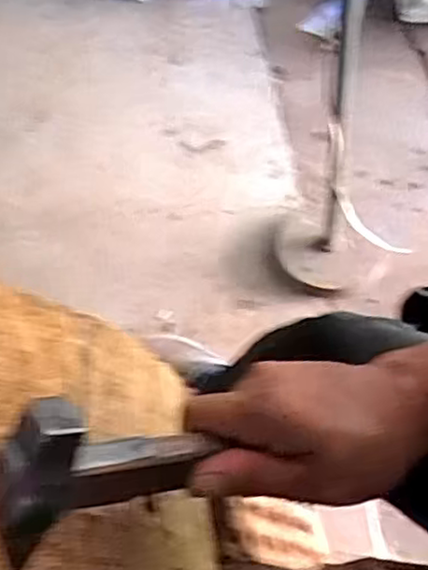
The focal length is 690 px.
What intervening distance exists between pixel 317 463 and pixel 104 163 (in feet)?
3.33

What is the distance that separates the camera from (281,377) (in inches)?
14.15

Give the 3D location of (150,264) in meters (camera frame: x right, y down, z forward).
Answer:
(-0.103, -0.034, 1.137)

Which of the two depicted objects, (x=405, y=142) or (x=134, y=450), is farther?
(x=405, y=142)

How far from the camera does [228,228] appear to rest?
3.808ft

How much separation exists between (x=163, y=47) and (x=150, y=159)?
1.057 feet

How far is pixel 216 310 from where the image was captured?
1075 mm

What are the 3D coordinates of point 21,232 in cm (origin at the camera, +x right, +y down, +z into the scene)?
(-33.2, -9.2, 120.1)

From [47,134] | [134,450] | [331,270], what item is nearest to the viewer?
[134,450]

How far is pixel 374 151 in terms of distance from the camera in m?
1.20

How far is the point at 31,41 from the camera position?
4.871ft

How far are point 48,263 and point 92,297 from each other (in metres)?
0.12

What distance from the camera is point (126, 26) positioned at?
58.25 inches

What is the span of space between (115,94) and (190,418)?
1.13 meters

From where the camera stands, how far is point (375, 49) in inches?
54.80

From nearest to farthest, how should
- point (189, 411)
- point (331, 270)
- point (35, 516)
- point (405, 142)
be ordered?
1. point (35, 516)
2. point (189, 411)
3. point (331, 270)
4. point (405, 142)

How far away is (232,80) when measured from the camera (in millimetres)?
1371

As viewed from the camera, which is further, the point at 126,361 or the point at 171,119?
the point at 171,119

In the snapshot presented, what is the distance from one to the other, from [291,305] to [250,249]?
5.02 inches

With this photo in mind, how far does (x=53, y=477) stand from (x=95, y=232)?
0.94m

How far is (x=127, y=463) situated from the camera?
1.011 ft

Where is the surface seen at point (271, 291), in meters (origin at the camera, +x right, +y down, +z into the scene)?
(0.091, 0.009, 1.079)

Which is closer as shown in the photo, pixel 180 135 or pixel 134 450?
pixel 134 450
